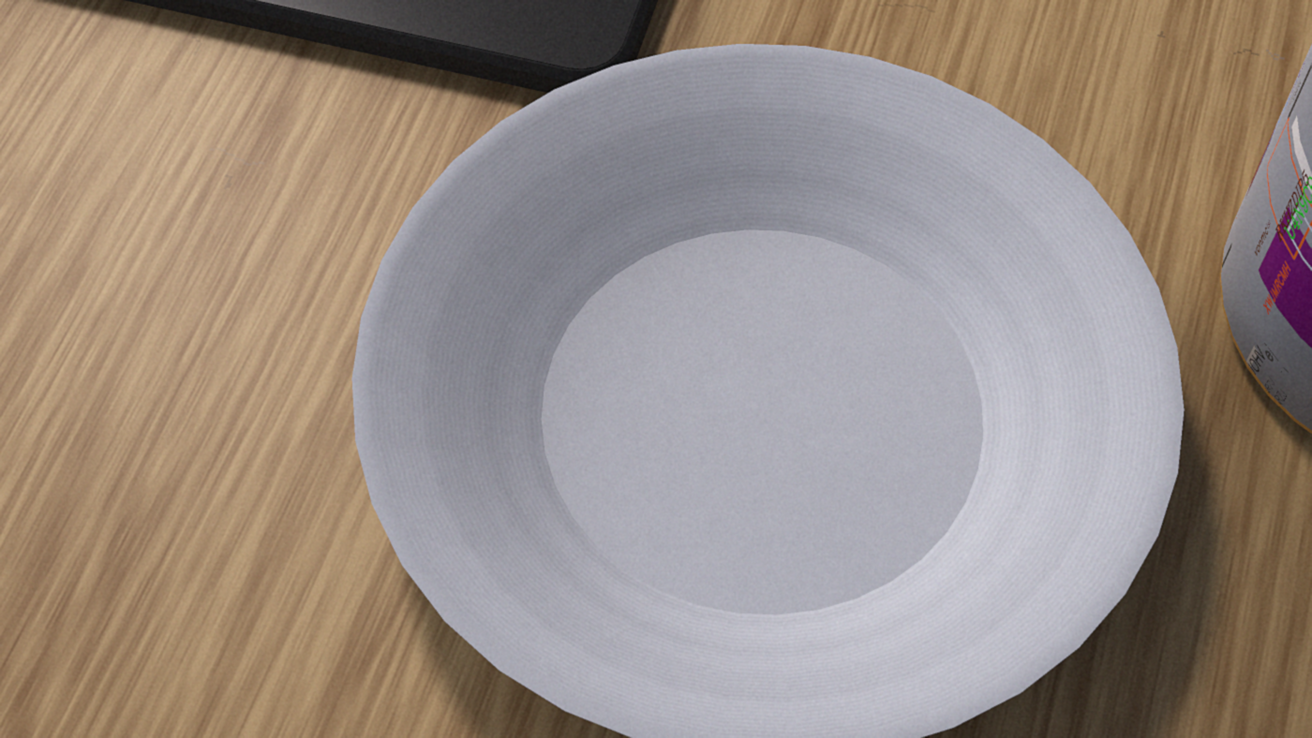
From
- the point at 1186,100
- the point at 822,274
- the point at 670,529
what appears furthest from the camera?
the point at 1186,100

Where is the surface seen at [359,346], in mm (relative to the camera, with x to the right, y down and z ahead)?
(-51, -4, 327)

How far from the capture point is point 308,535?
1.088 feet

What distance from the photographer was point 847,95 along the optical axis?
0.358 metres

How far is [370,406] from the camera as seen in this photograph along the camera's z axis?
1.052 ft

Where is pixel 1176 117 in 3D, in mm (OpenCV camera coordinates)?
(103, -50, 377)

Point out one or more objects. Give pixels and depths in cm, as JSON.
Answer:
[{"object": "plate", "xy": [767, 399], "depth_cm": 34.0}]

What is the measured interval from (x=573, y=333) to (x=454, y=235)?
2.8 cm

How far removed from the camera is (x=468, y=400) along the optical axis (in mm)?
332

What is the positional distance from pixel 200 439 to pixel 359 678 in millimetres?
55

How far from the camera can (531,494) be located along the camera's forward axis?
12.90 inches

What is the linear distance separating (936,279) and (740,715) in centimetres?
9.7

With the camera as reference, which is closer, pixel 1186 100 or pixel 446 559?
pixel 446 559

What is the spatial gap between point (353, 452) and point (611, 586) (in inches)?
2.17

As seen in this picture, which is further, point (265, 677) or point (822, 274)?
point (822, 274)

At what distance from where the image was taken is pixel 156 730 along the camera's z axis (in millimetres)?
314

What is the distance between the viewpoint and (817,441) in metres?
0.336

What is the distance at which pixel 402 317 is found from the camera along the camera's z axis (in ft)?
1.090
